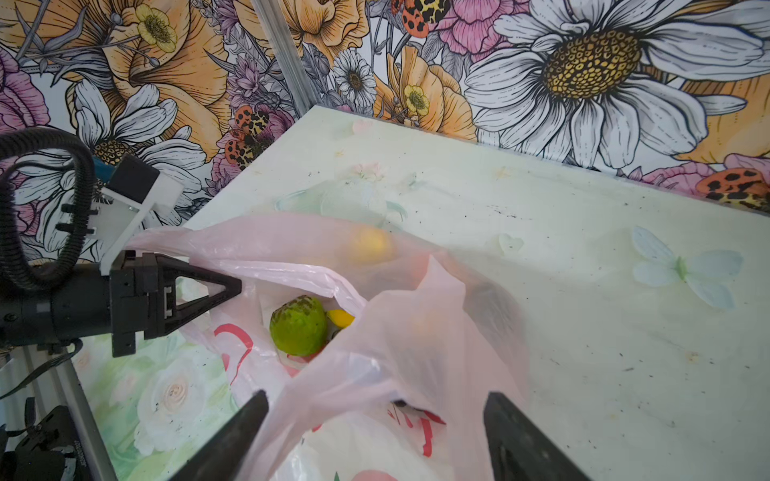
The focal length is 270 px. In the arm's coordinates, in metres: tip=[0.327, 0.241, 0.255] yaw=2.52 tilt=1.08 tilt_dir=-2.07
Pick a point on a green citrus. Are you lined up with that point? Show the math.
Green citrus: at (297, 331)
Where the gripper would land if lowered straight down: (424, 438)
Gap right in the image ≈ -0.122 m
Gap up in the image ≈ 0.091 m
Image right, in the arm's axes = (cos(yaw), sin(yaw)) = (cos(2.52), sin(2.52)) = (-0.813, 0.582)
Image up, in the arm's axes = (-sin(yaw), cos(yaw)) = (-0.582, -0.813)
Move = gap right × image right + gap up × image up = -0.122 × (-0.813, 0.582) + 0.091 × (-0.582, -0.813) = (0.046, -0.145) m
Goal = tip + move = (0.327, 0.241) + (0.046, -0.145) = (0.373, 0.096) m
Length of the move = √(0.046² + (-0.145)²) = 0.152 m
Lined up (within 0.02 m)? 0.152 ≥ 0.02, so no
